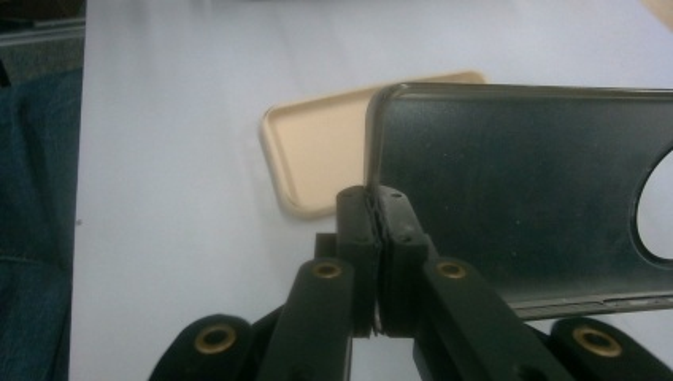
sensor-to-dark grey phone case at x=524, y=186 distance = 10.9 centimeters
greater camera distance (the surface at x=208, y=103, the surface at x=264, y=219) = The surface at x=208, y=103
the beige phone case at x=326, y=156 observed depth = 21.9 centimeters
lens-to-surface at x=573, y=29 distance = 30.3 centimeters
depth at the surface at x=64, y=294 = 22.7 centimeters
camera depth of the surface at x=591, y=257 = 11.3 centimeters
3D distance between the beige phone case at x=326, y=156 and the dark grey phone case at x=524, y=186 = 13.0 centimeters
